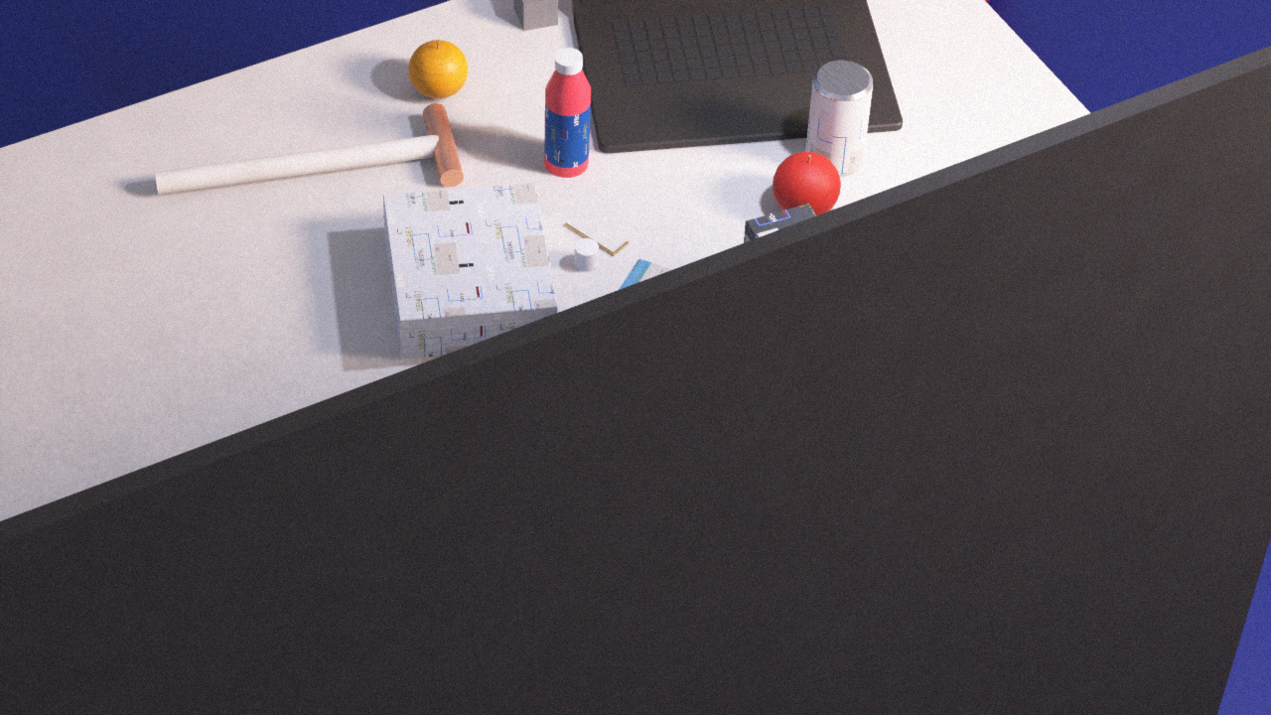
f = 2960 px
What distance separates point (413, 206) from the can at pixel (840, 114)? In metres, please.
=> 0.48
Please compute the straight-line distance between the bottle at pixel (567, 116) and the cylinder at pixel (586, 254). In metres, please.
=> 0.16
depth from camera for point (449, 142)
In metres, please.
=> 3.31
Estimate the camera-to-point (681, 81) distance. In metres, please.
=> 3.41
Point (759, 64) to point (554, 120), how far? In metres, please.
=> 0.30
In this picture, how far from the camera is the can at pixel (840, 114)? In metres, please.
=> 3.25
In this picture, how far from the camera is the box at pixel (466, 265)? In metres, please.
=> 3.13
